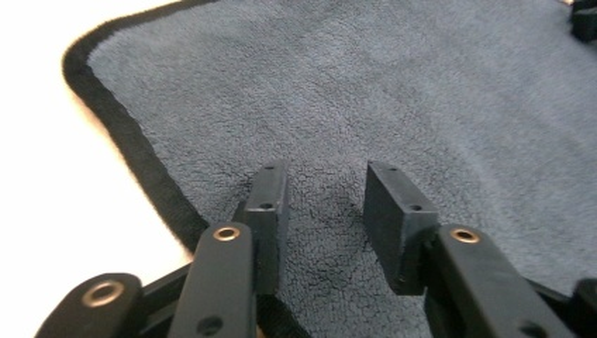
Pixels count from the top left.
The depth of the fleece at (352, 85) is 15.5 cm.
Of the spot at pixel (214, 213) and the spot at pixel (414, 106), the camera is farther from the spot at pixel (414, 106).
Between the fleece at (352, 85) and the spot at pixel (531, 172), the distance is 10.2 cm.
The spot at pixel (259, 144) has a depth from the camera of 11.4 cm.
In the real scene, the spot at pixel (379, 288) and the spot at pixel (214, 213) are separated by 5.5 cm, point to point.
The estimated depth of the spot at pixel (379, 288) from the camera is 9.3 cm.
Looking through the camera, the spot at pixel (531, 172) is about 15.5 cm away.
